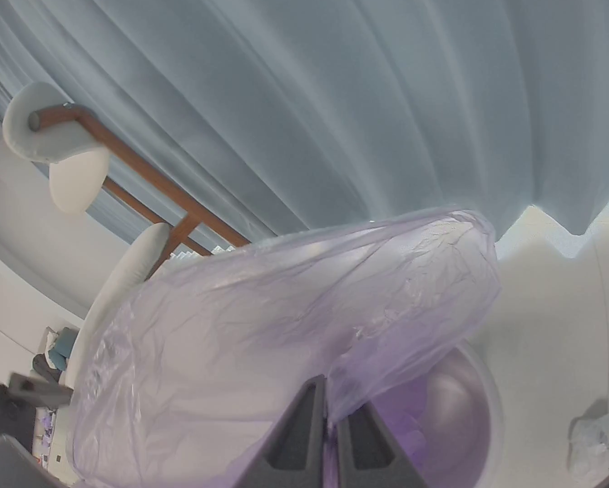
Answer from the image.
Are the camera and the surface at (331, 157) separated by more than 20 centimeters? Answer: yes
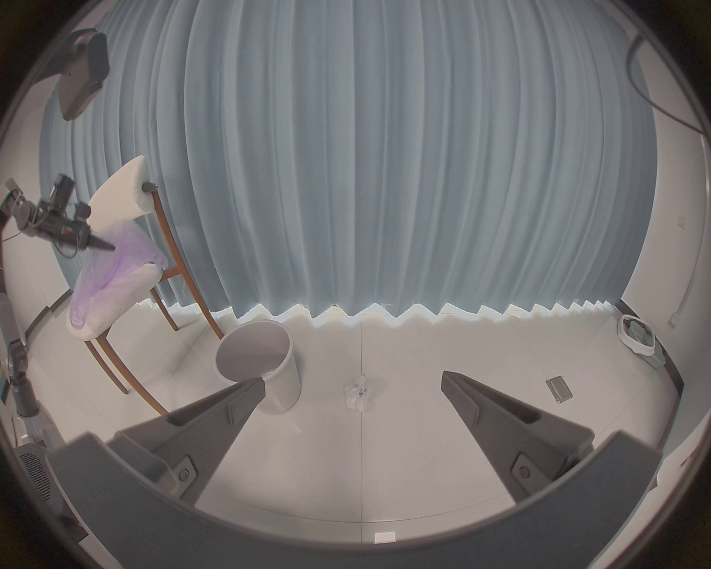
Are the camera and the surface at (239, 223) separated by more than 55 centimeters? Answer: yes
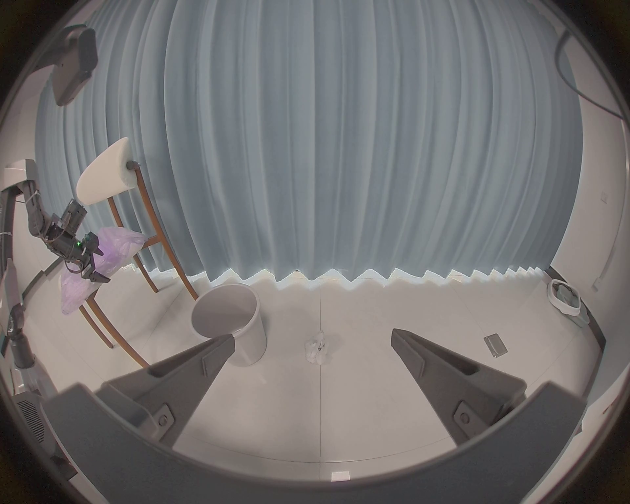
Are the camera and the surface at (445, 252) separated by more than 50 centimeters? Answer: yes
